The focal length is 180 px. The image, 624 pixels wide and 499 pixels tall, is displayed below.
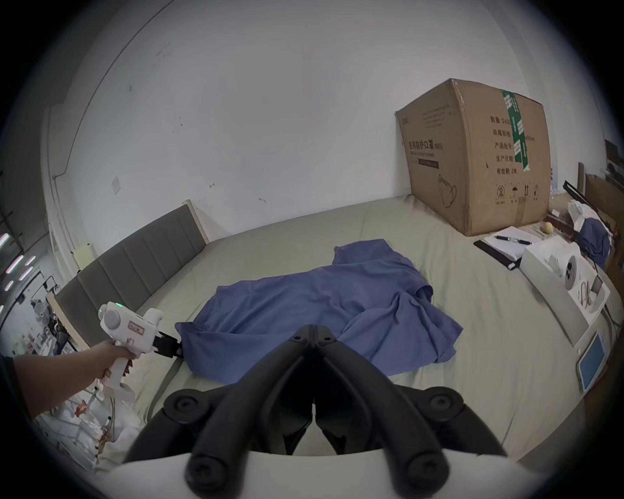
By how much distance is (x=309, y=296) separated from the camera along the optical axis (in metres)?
0.45

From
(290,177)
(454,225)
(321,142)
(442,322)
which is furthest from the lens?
(290,177)

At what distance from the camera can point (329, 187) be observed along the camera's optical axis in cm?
106.2

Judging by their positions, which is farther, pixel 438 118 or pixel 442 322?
pixel 438 118

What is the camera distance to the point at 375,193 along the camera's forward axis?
103.9cm

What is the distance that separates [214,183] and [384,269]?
47.89 inches

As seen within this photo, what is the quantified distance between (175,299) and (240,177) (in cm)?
83.0

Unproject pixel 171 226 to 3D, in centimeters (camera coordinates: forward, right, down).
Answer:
(100.1, -93.4, -15.3)

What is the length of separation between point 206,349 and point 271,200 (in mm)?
980

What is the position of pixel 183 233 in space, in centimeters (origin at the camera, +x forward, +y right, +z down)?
(110.0, -90.0, -11.6)

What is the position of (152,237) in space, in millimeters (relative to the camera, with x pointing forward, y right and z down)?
(843, -957, -72)

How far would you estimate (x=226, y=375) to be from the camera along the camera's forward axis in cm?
28.7

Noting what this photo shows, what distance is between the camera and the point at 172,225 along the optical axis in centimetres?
101.1

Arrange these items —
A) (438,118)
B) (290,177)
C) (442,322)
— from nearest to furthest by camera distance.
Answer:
(442,322), (438,118), (290,177)

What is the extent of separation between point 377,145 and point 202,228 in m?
1.37

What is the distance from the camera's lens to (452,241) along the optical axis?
0.47 metres

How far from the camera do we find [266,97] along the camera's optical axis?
2.709ft

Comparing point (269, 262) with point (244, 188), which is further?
point (244, 188)

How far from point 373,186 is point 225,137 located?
38.77 inches

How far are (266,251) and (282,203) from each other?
461 millimetres

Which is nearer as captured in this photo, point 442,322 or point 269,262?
point 442,322

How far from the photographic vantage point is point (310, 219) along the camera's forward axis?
1033 mm

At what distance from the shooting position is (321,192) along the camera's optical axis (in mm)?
1082
